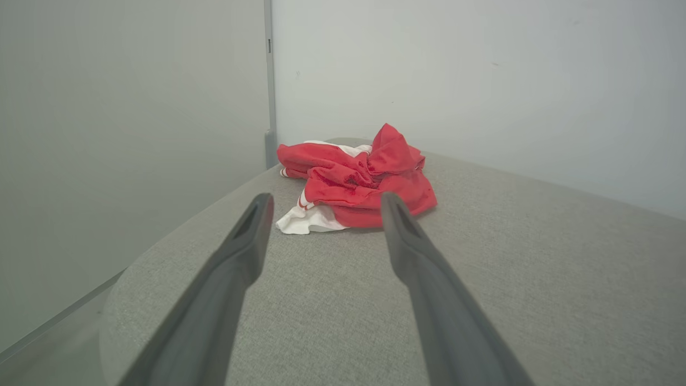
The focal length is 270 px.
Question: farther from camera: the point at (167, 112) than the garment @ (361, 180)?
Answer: yes

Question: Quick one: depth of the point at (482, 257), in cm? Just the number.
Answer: 28

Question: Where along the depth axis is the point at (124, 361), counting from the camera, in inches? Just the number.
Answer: 8

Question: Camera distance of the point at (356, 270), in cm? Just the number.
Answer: 27

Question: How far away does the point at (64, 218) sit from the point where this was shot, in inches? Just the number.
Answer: 19

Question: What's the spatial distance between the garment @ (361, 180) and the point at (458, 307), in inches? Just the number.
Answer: 10

